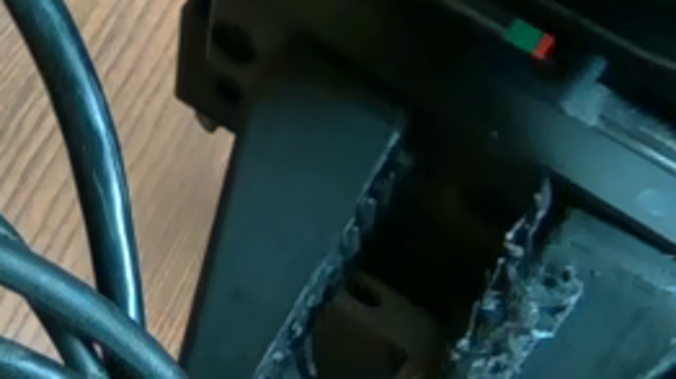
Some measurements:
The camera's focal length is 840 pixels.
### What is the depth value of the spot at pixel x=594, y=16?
From the lens, the spot at pixel x=594, y=16 is about 9.5cm away.

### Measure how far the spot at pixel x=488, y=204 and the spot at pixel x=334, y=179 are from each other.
The distance of the spot at pixel x=488, y=204 from the spot at pixel x=334, y=179 is about 2.3cm.

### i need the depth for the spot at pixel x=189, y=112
The depth of the spot at pixel x=189, y=112 is 48.0cm.

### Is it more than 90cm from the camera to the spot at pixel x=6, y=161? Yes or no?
No.

